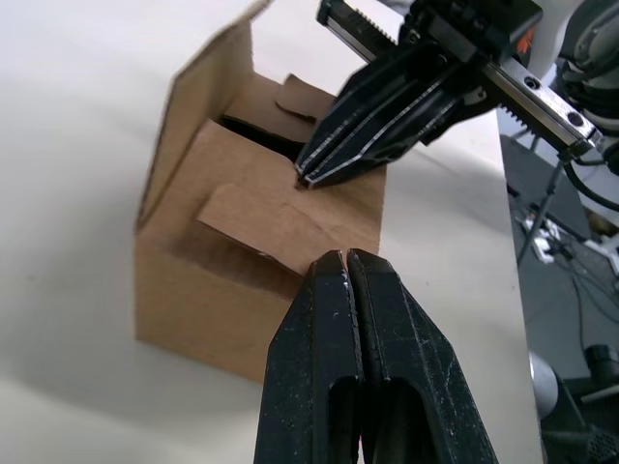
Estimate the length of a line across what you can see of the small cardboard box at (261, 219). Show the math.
Actual size ≈ 12.8 cm
Endpoints: (224, 368), (297, 79)
Size in pixels = √((297 - 224)² + (368 - 79)²) = 298 px
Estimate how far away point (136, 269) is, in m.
0.101
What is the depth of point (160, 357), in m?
0.140
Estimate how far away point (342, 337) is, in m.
0.062
